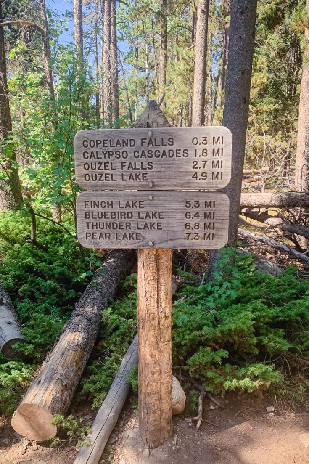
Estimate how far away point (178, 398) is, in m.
2.85
